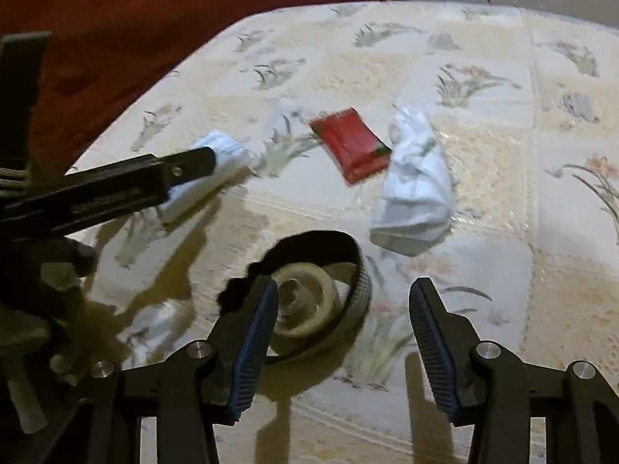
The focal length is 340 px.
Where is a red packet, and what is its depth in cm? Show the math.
Pixel: (350, 143)
Opposite edges: (331, 156), (371, 130)
Apparent span = √((371 − 331)² + (156 − 130)²) = 48 px
Actual span ≈ 3.3 cm
Distance from the camera = focal length × actual span / apparent span = 340 × 3.3 / 48 = 23.4 cm
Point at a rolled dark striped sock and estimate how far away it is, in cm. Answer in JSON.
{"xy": [334, 245], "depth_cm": 16.3}
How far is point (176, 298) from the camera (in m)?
0.18
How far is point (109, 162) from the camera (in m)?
0.30
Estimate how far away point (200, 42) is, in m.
0.68
